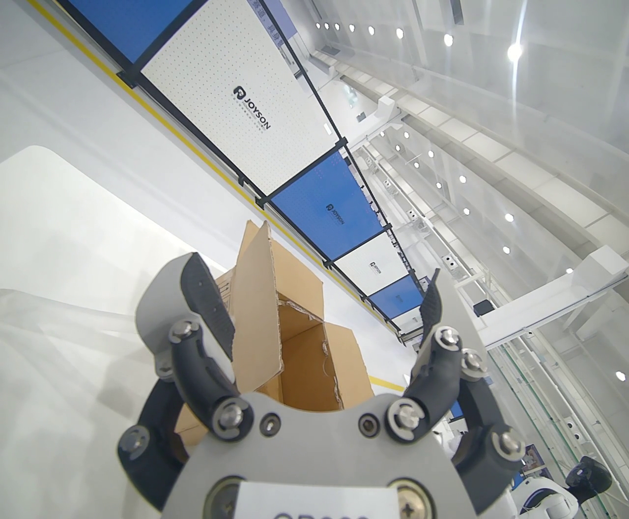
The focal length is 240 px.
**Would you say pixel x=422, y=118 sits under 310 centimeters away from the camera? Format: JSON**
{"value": false}

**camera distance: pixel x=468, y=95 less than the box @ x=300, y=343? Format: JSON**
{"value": false}

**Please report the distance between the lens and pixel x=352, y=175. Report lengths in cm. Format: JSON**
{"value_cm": 286.2}

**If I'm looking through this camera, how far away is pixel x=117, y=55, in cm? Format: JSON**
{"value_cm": 162.4}

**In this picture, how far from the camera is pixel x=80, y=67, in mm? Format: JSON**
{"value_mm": 1366}

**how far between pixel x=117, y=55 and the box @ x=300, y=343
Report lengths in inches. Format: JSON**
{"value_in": 100.1}

